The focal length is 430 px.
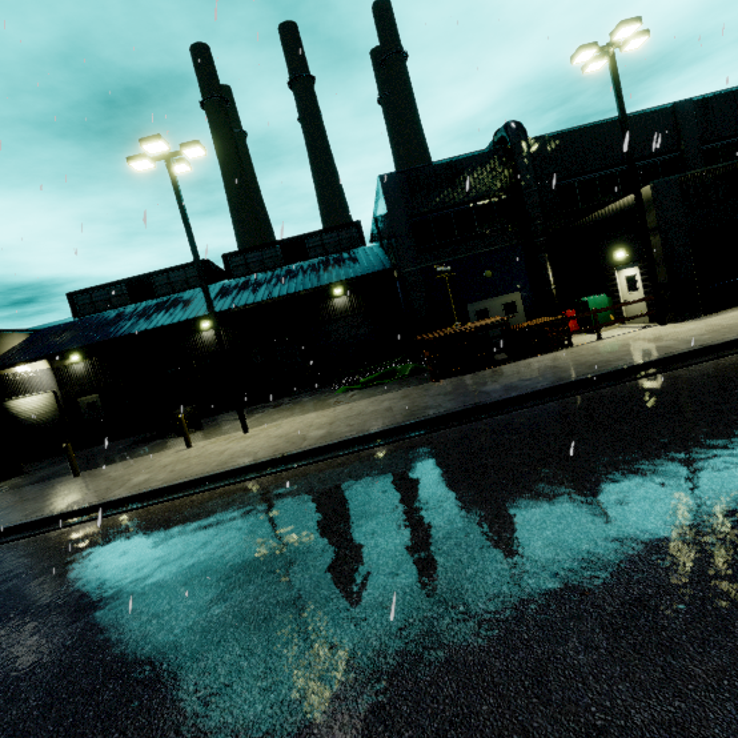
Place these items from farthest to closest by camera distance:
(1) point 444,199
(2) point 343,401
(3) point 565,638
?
(1) point 444,199, (2) point 343,401, (3) point 565,638

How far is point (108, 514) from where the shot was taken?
10.3 m

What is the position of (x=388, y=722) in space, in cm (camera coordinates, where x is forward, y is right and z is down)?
(317, 15, 260)

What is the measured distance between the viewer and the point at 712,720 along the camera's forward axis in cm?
262

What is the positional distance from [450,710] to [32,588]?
7586mm

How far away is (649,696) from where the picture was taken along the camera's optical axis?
2857mm

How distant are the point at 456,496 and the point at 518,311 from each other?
18596 mm

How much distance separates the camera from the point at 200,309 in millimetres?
24966

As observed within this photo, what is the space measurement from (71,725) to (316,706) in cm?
241

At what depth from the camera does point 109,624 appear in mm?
5520

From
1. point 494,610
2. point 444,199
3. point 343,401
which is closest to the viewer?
point 494,610

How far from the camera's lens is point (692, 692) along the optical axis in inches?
111

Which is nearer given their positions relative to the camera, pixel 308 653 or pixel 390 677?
pixel 390 677

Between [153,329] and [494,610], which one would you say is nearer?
[494,610]

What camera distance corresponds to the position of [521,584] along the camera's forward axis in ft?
14.0

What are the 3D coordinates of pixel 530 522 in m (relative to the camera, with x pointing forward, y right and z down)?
(5.30, 2.02, 1.91)

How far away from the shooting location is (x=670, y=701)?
2.79m

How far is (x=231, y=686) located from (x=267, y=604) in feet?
3.72

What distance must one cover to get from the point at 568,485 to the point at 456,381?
29.1ft

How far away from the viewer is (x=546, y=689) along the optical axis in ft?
10.2

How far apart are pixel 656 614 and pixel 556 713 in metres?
1.26

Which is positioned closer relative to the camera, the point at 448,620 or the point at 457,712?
the point at 457,712

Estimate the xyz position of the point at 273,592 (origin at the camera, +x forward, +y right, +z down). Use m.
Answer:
(5.27, -1.16, 2.73)
